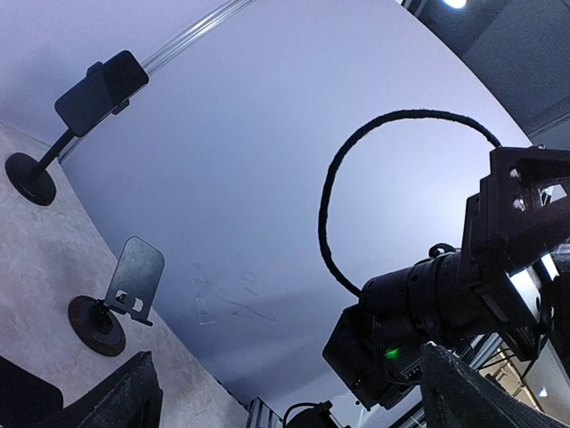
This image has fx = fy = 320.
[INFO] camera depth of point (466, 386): 0.065 meters
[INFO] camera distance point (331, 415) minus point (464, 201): -0.265 meters
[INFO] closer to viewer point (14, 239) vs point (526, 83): Point (14, 239)
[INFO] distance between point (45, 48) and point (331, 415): 0.762 meters
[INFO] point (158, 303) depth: 0.608 meters
